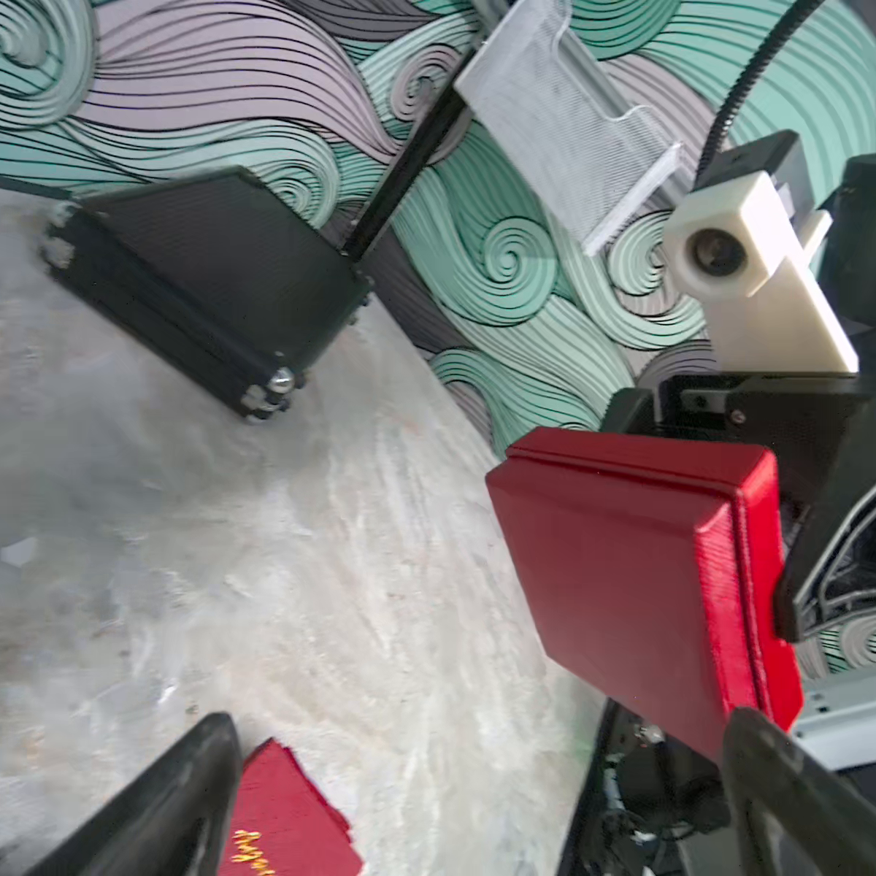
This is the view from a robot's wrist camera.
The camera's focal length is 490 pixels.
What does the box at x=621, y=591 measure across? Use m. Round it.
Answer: I'd estimate 0.09m.
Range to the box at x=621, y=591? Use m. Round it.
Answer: Around 0.15m.
